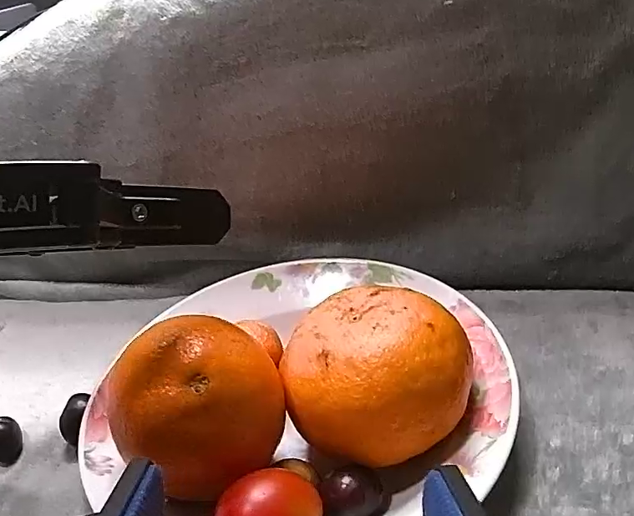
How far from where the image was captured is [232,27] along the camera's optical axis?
23.4 centimetres

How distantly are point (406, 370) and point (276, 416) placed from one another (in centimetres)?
4.5

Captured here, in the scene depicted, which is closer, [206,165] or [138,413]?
[138,413]

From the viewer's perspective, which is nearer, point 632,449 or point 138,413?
point 138,413

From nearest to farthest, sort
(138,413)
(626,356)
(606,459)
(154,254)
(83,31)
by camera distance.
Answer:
(138,413)
(606,459)
(626,356)
(83,31)
(154,254)

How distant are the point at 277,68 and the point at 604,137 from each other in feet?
0.541

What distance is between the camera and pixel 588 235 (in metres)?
0.251

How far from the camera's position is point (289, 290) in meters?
0.268

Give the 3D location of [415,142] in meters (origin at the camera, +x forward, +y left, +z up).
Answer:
(0.249, -0.049, 0.058)

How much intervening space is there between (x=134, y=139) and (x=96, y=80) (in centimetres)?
4.1

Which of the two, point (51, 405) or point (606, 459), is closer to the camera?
point (606, 459)

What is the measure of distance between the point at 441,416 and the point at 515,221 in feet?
0.457

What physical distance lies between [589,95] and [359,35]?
11.4 cm

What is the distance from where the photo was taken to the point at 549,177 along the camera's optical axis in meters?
0.245

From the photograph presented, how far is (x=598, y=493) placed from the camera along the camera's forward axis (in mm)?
160

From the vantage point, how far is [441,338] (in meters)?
0.168

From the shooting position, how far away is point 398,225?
279mm

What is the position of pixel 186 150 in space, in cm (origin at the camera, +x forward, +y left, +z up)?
(26.7, 6.9, 5.9)

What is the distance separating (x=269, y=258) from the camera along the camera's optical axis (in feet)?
0.991

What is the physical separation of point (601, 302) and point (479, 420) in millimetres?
130

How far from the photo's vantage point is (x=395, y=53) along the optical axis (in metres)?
0.229

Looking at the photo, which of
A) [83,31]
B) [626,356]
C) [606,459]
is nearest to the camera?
[606,459]

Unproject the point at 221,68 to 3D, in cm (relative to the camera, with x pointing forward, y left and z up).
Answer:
(24.3, 4.6, 9.6)
